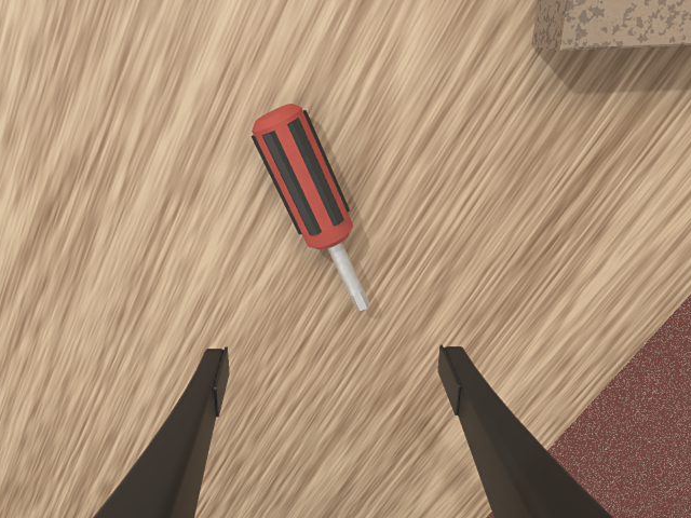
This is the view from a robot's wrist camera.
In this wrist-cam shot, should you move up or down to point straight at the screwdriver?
up
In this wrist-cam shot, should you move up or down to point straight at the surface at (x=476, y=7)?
up
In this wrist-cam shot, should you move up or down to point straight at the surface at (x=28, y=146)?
up
